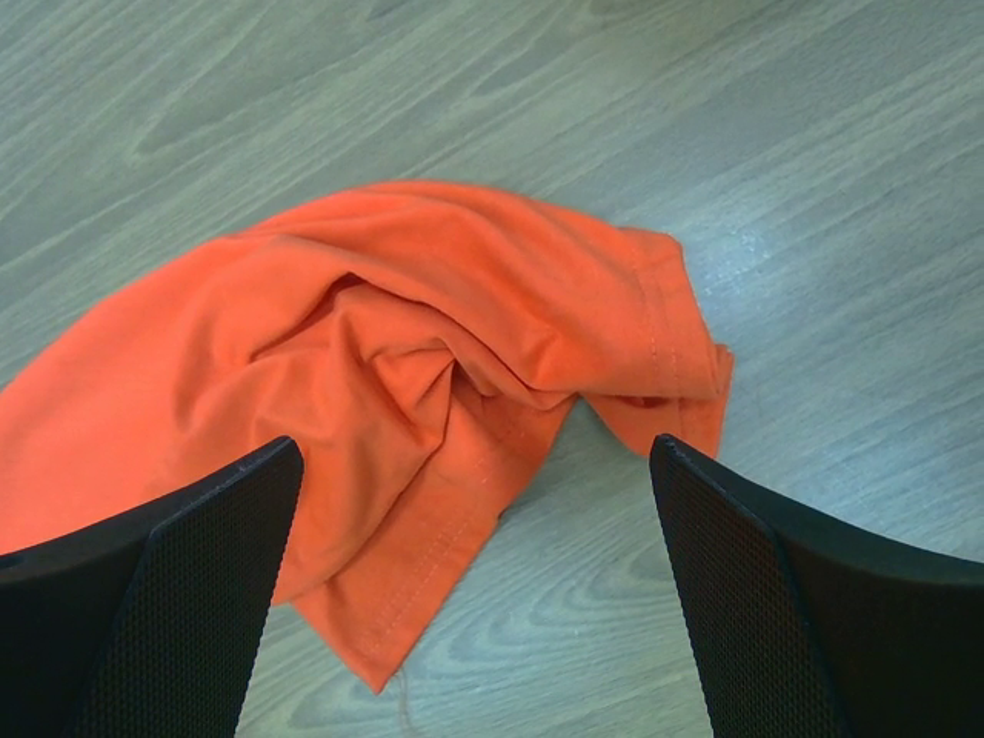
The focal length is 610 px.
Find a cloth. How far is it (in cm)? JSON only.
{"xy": [415, 329], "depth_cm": 22.4}
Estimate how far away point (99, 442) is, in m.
0.30
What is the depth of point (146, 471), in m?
0.28
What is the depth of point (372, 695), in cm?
26.7
